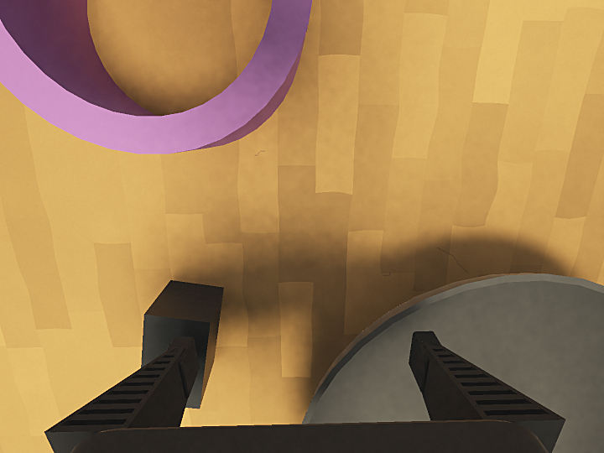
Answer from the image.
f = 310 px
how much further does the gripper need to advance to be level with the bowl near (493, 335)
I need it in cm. Close to 3.7 cm.
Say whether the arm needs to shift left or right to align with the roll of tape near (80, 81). Left for the roll of tape near (80, 81).
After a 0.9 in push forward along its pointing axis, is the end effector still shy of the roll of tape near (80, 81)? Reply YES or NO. NO.
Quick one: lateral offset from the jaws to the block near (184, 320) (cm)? About 5.0 cm to the left, I think.
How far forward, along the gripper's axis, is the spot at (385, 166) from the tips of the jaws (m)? 0.047 m from the fingertips.
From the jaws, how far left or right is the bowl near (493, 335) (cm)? It's 10.8 cm to the right.
